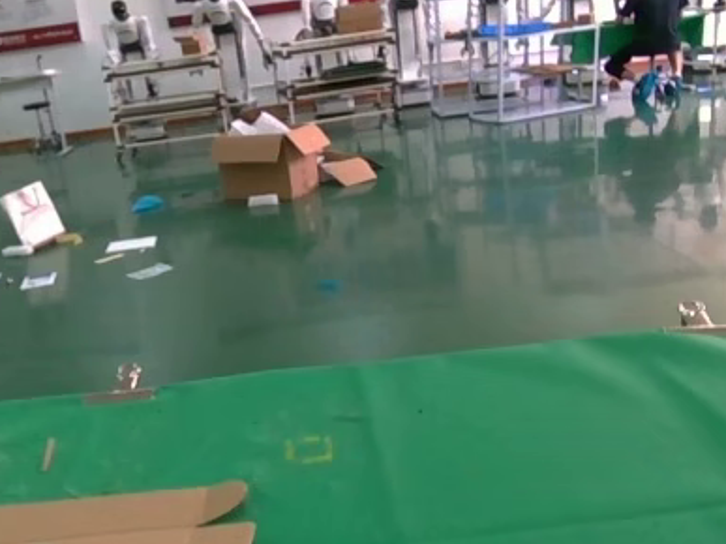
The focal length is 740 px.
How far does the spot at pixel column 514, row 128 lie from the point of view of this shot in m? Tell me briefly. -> About 6.14 metres.
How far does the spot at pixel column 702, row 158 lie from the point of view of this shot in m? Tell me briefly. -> About 4.79 metres.
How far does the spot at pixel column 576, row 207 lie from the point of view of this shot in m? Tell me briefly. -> About 4.03 metres.
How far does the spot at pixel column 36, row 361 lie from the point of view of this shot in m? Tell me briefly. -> About 2.63 metres.
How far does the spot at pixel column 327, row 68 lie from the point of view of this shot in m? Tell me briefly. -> About 7.04 metres.
